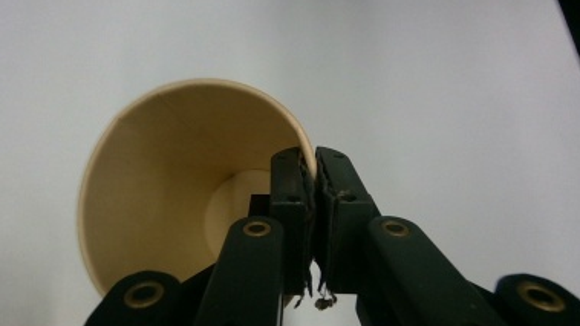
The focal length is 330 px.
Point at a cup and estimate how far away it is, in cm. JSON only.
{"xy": [173, 181], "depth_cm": 12.6}
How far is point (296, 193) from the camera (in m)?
0.08
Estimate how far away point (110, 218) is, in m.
0.09
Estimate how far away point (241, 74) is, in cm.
20.0
